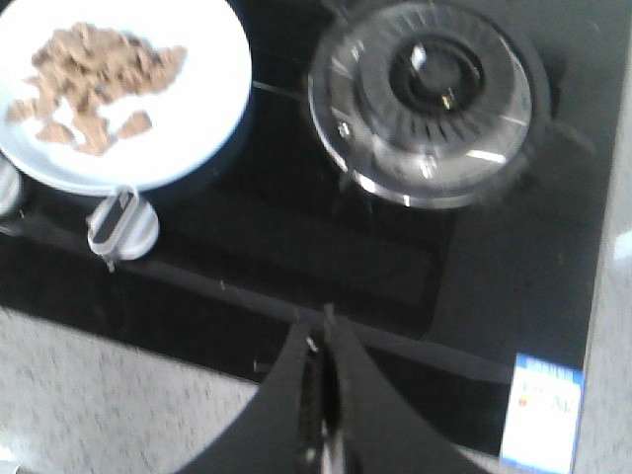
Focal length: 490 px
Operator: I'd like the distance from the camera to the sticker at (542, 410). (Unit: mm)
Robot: 315 millimeters
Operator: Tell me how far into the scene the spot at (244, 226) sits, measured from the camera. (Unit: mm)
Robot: 338 millimeters
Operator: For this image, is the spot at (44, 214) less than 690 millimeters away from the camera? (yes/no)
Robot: yes
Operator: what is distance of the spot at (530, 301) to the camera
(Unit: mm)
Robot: 335 millimeters
